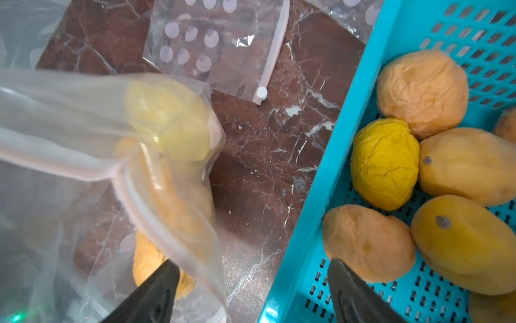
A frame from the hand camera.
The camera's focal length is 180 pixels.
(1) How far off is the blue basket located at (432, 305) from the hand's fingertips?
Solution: 224 millimeters
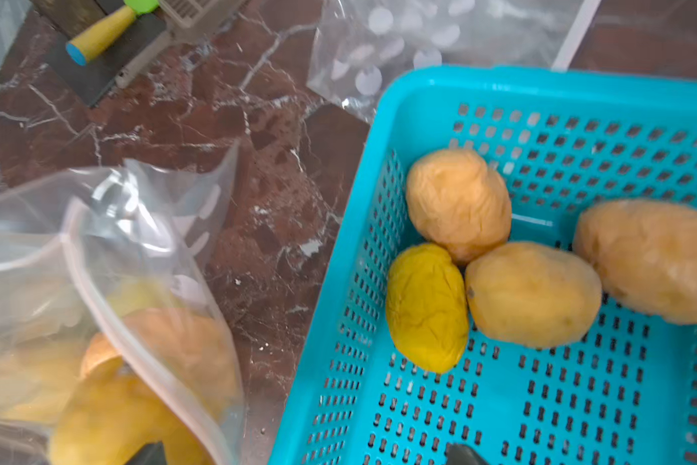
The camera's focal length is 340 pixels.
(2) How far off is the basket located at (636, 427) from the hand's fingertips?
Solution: 271 millimeters
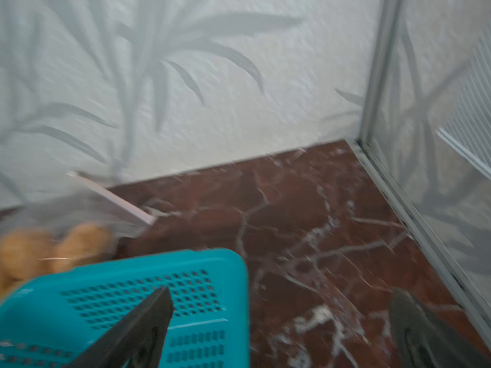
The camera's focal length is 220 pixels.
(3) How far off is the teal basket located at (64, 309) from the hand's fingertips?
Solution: 318 millimeters
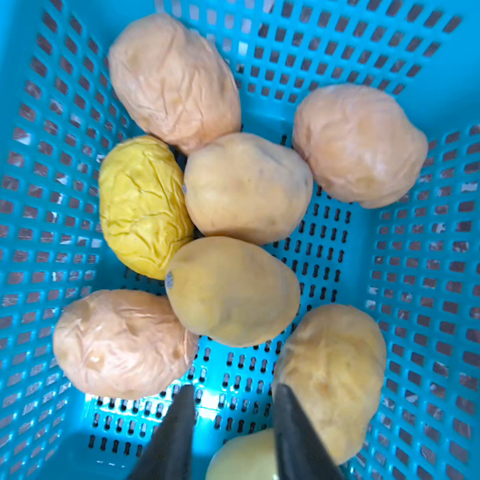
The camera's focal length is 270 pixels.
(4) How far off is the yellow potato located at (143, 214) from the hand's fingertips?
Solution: 107 millimeters
